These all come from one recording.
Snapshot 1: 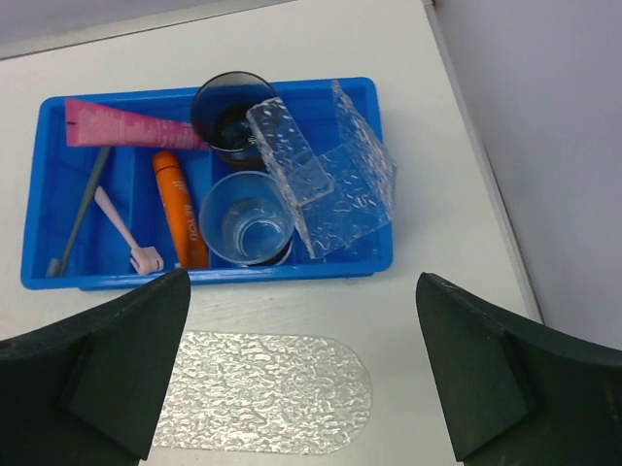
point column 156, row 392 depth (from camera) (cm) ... 11.8
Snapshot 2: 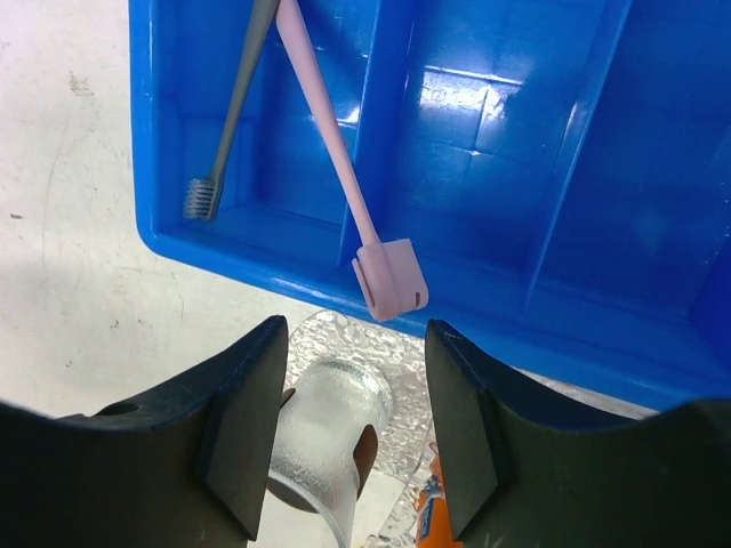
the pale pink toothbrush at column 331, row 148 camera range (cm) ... 18.6
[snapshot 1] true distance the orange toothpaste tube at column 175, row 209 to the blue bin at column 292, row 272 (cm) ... 15.9
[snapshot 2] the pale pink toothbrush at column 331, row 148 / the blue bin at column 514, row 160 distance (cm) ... 9.3
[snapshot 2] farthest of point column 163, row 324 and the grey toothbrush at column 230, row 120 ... point column 163, row 324
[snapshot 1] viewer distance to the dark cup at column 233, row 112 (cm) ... 39.4
